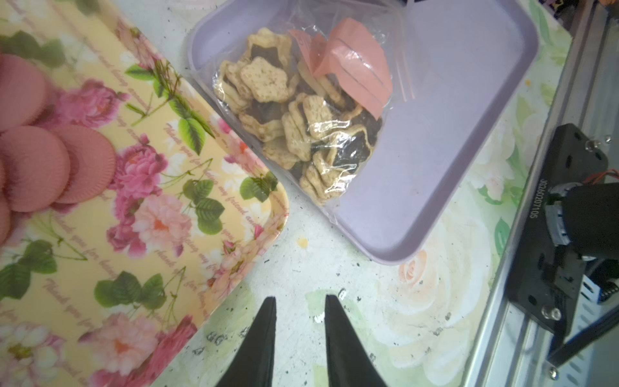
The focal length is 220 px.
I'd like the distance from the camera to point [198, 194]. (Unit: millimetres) 146
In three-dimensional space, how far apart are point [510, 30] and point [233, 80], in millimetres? 314
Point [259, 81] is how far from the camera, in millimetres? 138
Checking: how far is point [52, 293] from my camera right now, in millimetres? 121
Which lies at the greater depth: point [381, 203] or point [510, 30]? point [510, 30]
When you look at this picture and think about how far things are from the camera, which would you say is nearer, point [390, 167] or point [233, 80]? point [233, 80]
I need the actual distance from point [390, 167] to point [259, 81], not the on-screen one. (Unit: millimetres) 122
